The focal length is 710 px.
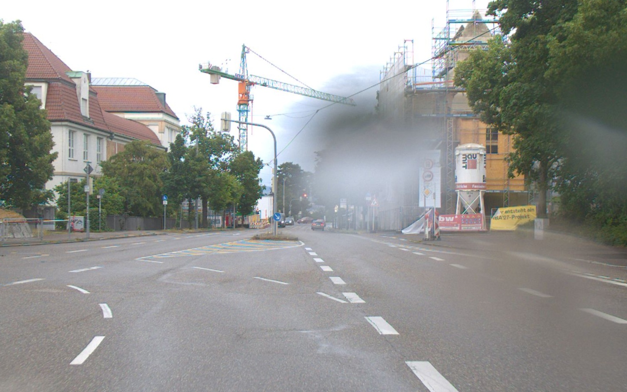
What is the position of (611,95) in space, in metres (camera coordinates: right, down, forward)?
(9.60, -3.08, 23.06)

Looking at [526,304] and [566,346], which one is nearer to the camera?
[566,346]

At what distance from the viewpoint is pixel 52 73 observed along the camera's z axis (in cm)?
6170

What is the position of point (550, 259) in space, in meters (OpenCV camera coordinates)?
(7.05, 1.81, 21.17)

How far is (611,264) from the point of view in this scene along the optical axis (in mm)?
19400

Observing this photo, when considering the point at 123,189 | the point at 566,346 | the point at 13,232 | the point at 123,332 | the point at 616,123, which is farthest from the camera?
the point at 123,189

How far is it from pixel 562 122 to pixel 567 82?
4.32 m

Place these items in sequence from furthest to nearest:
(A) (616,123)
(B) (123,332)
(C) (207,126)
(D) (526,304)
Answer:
1. (C) (207,126)
2. (A) (616,123)
3. (D) (526,304)
4. (B) (123,332)

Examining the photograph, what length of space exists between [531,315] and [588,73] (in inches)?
630

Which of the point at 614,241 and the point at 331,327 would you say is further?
the point at 614,241

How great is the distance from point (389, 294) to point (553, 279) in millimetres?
5003

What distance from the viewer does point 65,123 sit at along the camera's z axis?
6023cm

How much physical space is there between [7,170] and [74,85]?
24.8 meters

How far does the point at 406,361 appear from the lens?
7.10 meters

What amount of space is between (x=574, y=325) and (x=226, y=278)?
7.56m

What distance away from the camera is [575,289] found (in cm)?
1384

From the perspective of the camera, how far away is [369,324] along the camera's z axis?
918 cm

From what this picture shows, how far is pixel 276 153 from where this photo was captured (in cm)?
3759

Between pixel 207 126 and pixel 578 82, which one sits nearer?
pixel 578 82

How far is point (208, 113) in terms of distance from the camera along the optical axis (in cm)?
7957

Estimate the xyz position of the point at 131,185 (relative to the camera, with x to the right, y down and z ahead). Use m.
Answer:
(-16.78, -0.91, 64.81)

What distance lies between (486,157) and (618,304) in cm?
4815

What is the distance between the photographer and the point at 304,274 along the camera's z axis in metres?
16.1
